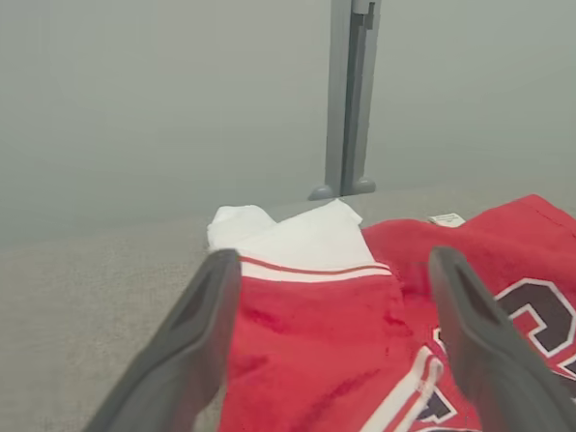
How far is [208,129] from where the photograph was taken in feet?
2.121

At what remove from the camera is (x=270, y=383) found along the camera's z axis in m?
0.210

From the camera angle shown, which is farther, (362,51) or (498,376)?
(362,51)

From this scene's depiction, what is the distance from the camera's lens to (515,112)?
2.570 feet

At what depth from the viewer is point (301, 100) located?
669 mm

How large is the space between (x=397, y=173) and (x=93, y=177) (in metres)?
0.456

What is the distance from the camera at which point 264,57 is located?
627 mm

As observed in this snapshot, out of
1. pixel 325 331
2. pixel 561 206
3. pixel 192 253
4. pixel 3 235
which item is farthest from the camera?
pixel 3 235

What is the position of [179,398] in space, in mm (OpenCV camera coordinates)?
(-16, 28, 74)

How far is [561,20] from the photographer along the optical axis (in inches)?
28.36

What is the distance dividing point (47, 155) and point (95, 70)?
0.388 ft

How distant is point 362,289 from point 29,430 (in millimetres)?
169

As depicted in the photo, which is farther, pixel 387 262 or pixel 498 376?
pixel 387 262

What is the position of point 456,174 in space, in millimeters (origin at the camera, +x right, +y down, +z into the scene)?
(300, -74, 812)

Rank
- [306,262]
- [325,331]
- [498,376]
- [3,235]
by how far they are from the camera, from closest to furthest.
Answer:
1. [498,376]
2. [325,331]
3. [306,262]
4. [3,235]

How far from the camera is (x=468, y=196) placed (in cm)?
43.6

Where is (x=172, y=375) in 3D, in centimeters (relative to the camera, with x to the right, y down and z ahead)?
(-1.8, 2.5, 7.5)

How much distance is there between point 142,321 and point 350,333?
11.9 cm

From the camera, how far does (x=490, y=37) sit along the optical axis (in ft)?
2.311

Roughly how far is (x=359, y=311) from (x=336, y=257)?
0.135 ft

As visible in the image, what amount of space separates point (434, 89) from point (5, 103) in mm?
570

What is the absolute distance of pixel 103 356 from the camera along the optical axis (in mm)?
255

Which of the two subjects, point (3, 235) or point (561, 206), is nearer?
point (561, 206)
